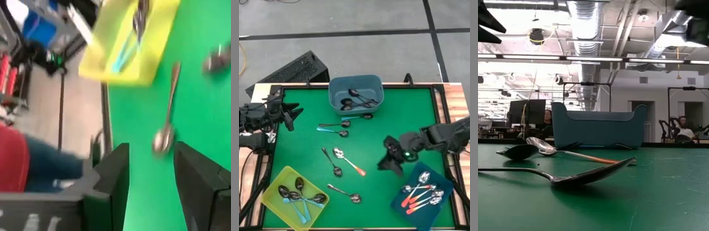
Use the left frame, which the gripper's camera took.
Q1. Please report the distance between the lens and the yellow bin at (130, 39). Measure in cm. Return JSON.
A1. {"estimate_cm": 49}

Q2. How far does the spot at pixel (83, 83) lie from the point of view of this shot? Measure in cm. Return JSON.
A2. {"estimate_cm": 233}

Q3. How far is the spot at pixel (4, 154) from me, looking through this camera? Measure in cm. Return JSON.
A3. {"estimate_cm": 69}

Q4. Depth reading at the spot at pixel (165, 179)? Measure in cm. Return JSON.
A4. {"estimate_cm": 31}

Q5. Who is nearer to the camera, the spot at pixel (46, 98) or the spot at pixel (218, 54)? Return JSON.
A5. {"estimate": "spot at pixel (218, 54)"}

